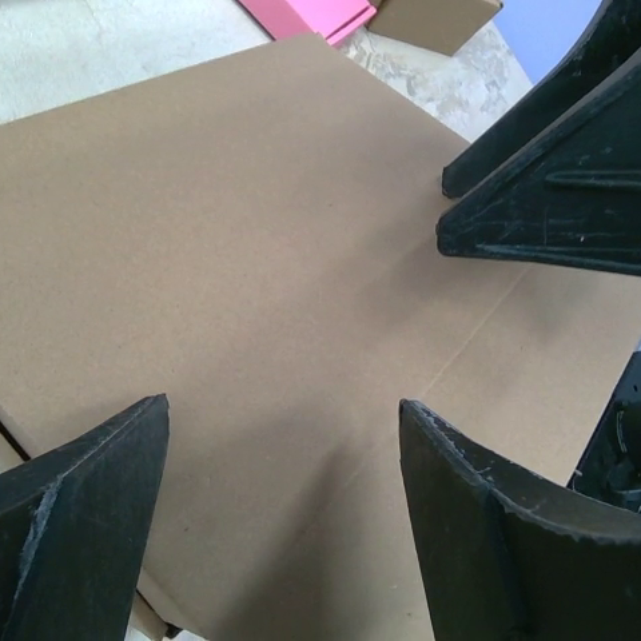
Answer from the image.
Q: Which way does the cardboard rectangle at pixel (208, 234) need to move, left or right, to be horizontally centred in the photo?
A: right
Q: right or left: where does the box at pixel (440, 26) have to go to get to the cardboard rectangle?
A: left
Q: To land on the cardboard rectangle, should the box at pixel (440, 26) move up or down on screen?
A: down
